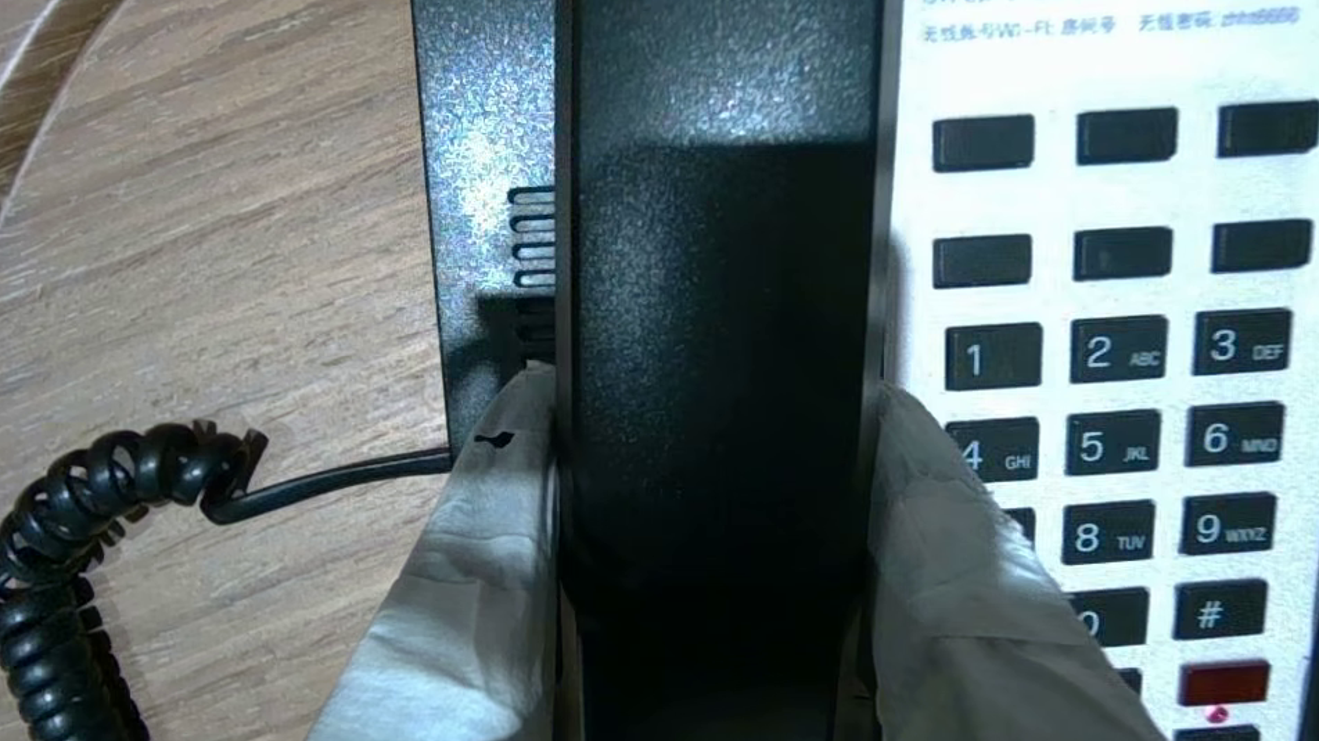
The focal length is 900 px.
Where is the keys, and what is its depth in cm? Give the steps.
Pixel: (1131, 349)
Endpoints: (1071, 352), (1165, 346)
Apparent size = sqrt((1165 - 1071)**2 + (352 - 346)**2) = 94 px
Actual size ~ 1.5 cm
Depth = focal length * actual size / apparent size = 900 * 1.5 / 94 = 14.4 cm
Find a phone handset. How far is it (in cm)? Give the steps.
Pixel: (723, 349)
Endpoints: (567, 408), (858, 419)
Apparent size = sqrt((858 - 567)**2 + (419 - 408)**2) = 291 px
Actual size ~ 3.7 cm
Depth = focal length * actual size / apparent size = 900 * 3.7 / 291 = 11.4 cm
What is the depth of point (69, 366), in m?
0.177
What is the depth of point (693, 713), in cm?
12.2
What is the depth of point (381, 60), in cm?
17.5
